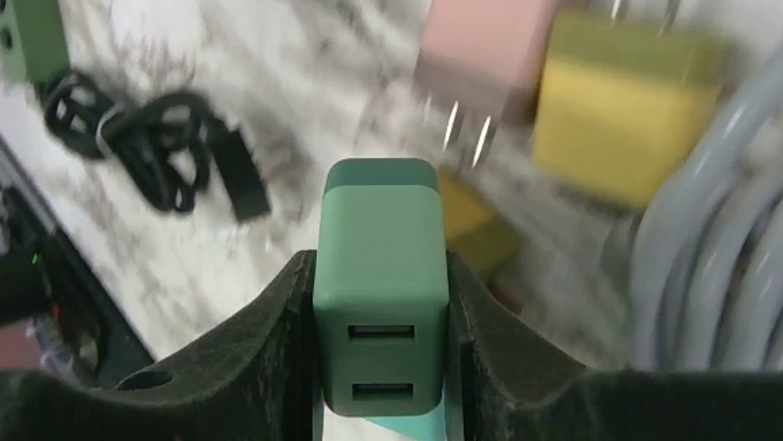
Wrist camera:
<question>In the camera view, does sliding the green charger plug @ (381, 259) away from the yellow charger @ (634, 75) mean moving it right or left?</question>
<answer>Left.</answer>
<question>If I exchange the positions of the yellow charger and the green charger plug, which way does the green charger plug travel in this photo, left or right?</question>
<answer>Right.</answer>
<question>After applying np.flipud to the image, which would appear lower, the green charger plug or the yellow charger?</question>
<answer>The yellow charger.</answer>
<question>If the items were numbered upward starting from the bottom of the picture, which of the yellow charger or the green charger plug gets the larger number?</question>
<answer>The yellow charger.</answer>
